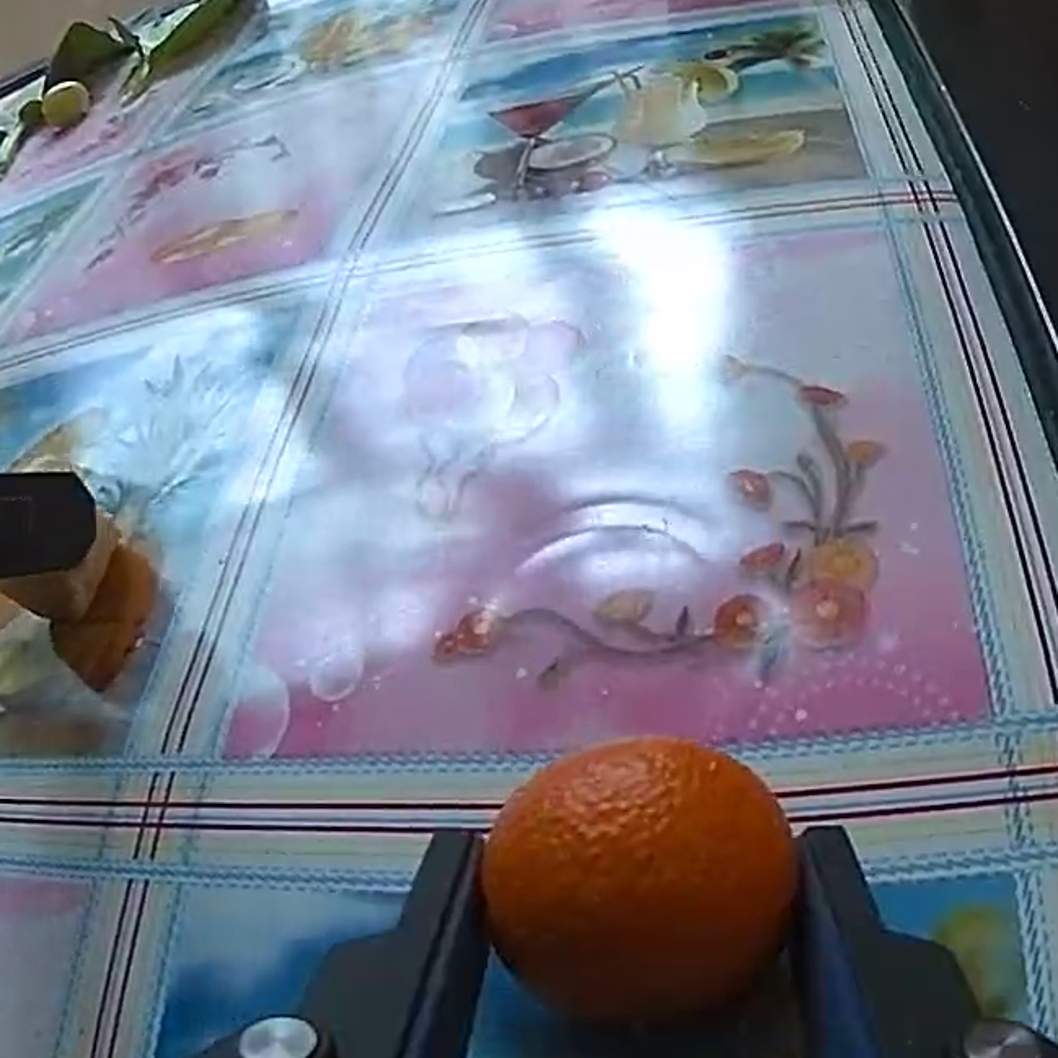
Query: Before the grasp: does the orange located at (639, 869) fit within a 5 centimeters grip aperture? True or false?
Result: True.
